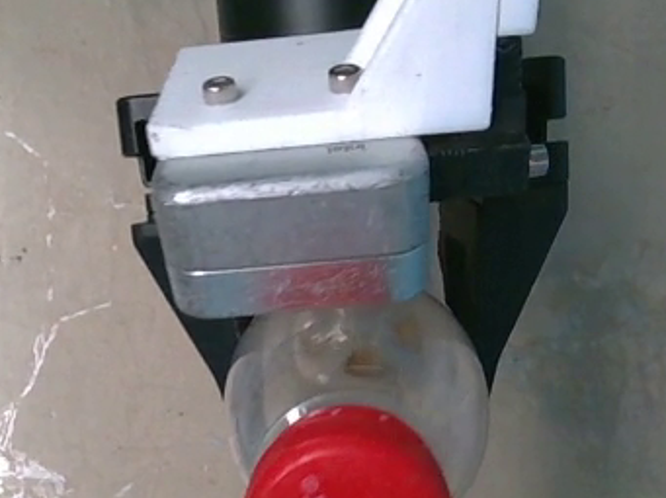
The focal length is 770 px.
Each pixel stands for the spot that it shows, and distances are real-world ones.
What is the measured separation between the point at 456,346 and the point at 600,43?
27.2cm

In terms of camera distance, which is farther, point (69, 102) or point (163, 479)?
point (69, 102)

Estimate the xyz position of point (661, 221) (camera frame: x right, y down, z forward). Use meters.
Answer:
(0.158, -0.012, 0.382)

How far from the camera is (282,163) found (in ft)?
0.38

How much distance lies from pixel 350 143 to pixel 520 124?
0.03 metres

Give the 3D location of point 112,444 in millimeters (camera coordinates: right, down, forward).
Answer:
(-97, 86, 325)

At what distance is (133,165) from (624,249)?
0.23m

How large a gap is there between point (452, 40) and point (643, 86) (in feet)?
1.03

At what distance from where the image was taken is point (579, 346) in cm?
36.5

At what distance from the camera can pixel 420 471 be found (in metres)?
0.10

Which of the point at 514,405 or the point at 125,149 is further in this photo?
the point at 514,405

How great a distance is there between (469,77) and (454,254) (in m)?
0.09

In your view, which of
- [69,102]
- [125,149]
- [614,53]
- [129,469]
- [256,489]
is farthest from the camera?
[614,53]

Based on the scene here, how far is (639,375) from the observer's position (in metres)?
0.37

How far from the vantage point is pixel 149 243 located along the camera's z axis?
175 millimetres

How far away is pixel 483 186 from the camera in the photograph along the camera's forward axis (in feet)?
0.40

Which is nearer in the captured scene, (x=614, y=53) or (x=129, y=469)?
(x=129, y=469)

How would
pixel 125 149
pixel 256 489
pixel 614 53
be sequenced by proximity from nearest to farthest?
pixel 256 489
pixel 125 149
pixel 614 53

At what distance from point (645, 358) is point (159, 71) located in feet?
0.87

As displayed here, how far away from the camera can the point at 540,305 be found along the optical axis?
365 millimetres

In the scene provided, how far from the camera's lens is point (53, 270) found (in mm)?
335

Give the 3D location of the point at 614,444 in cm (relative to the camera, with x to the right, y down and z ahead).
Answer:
(13.2, 9.2, 36.0)

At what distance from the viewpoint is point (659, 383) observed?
1.207 ft
